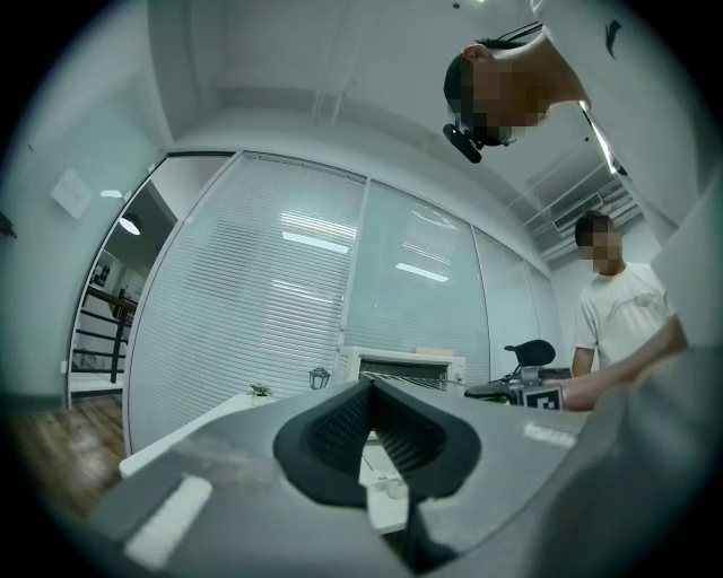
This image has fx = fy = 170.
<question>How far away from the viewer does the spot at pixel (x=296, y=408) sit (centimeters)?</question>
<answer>6.8cm</answer>
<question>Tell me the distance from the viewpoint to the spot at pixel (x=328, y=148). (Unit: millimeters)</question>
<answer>1194mm</answer>
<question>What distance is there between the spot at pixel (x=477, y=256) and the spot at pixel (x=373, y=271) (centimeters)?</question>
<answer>101.5cm</answer>
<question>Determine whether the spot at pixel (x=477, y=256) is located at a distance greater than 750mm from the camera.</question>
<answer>yes</answer>
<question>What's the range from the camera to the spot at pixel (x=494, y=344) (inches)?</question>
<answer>42.2in</answer>
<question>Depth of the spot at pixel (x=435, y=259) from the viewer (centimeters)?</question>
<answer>112.4cm</answer>
